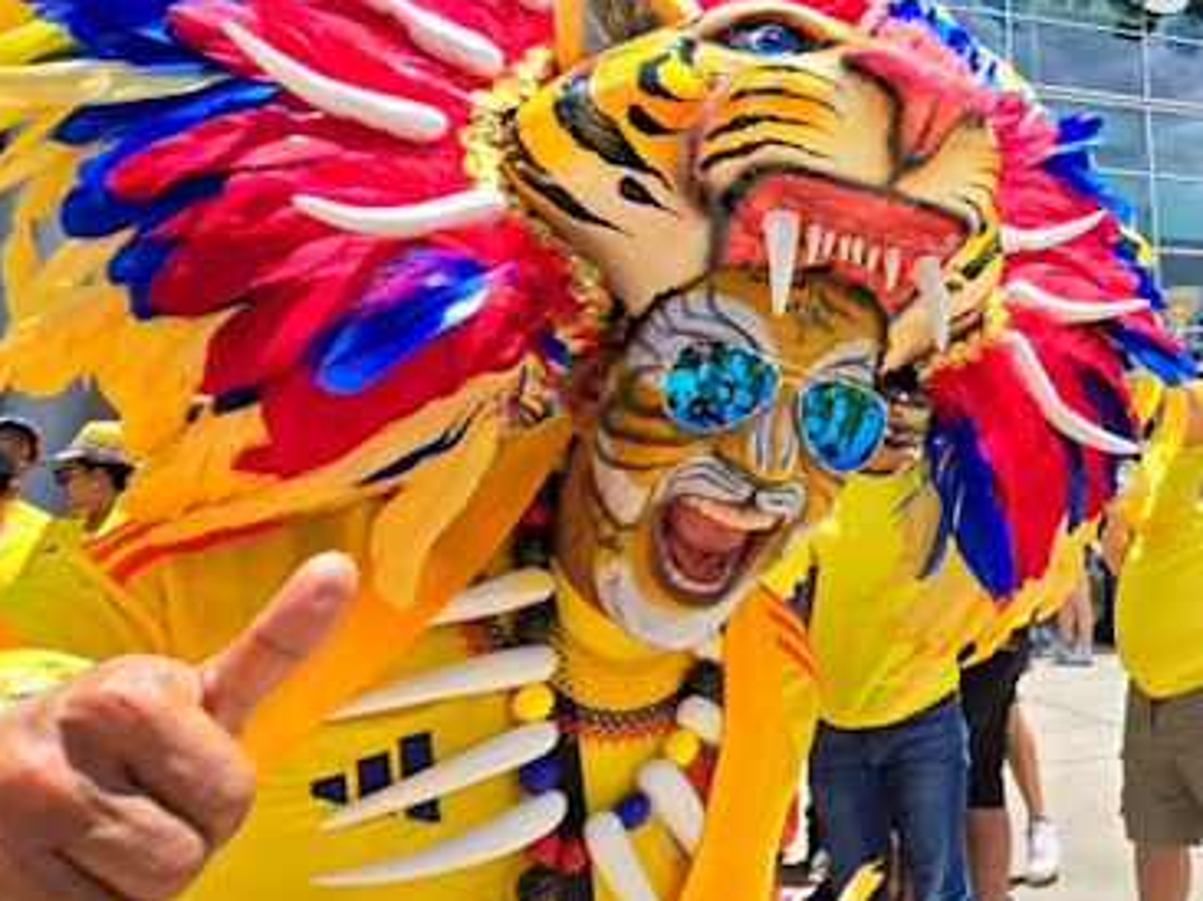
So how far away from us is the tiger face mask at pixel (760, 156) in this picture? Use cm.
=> About 94.3 centimeters
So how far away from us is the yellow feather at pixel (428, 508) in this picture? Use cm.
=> About 97.0 centimeters
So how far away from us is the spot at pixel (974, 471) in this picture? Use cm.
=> About 123.7 centimeters
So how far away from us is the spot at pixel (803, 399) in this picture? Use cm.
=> About 104.3 centimeters
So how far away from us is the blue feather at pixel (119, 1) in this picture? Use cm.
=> About 94.0 centimeters
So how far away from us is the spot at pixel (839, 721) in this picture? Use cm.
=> About 199.2 centimeters
